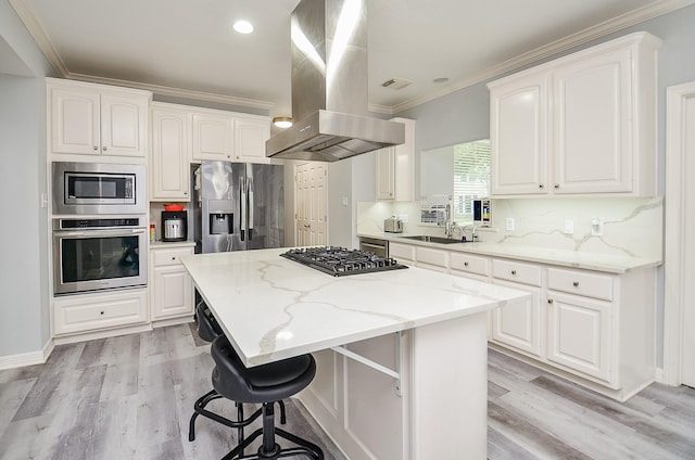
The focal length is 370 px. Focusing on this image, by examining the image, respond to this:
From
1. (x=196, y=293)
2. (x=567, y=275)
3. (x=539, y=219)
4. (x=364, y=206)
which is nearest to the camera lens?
(x=567, y=275)

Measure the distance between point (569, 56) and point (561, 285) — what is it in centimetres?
167

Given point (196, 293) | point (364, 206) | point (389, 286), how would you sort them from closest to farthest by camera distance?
point (389, 286) < point (196, 293) < point (364, 206)

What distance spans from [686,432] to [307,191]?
552 centimetres

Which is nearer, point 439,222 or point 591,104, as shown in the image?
point 591,104

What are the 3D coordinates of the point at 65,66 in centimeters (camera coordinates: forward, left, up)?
(358, 273, 158)

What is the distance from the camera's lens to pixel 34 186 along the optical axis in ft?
9.68

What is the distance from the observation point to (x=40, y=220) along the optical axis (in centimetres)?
302

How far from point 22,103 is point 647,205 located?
4.78 m

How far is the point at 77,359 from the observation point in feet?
10.1

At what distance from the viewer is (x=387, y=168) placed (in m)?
4.86

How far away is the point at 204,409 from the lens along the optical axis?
2117 mm

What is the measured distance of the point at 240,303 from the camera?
56.9 inches

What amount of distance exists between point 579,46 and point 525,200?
1.33 meters

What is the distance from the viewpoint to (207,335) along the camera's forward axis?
1895mm

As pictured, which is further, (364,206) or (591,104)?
(364,206)

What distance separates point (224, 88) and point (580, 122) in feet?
11.8

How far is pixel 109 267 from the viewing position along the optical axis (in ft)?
11.7

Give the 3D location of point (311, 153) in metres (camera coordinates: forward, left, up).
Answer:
(2.74, 0.27, 0.57)

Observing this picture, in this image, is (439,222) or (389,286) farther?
(439,222)

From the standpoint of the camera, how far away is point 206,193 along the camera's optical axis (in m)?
4.08

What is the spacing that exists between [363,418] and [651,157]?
2.56 meters

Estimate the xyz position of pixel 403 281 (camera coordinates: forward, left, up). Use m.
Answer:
(1.83, -0.28, -0.26)
